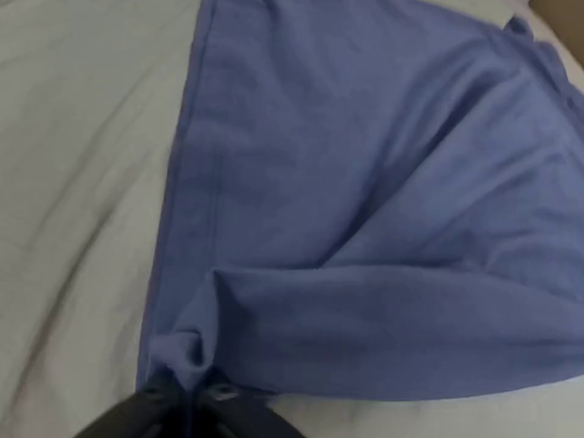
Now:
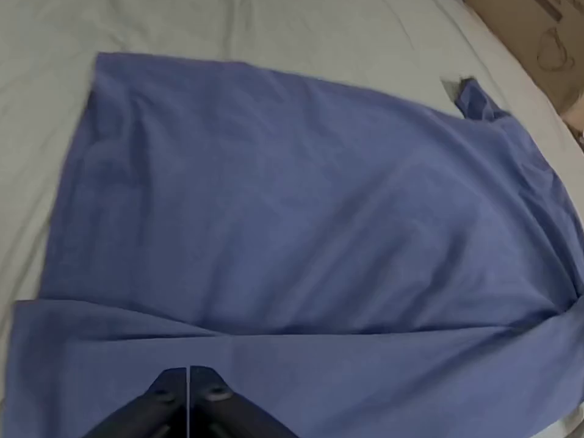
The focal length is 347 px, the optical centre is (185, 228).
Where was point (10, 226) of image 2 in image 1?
[118, 87]
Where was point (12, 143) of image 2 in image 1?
[122, 27]
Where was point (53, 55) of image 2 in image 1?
out of view
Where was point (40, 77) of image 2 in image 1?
out of view
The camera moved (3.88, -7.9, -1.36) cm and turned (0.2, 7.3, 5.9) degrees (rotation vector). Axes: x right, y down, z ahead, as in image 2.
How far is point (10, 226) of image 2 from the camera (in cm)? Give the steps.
Same point in image 1: (118, 87)
Lens distortion: too large to triangulate
Depth ≈ 20.6 cm
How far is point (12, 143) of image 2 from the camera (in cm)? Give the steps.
Same point in image 1: (122, 27)
Lens distortion: too large to triangulate
Depth ≈ 23.7 cm
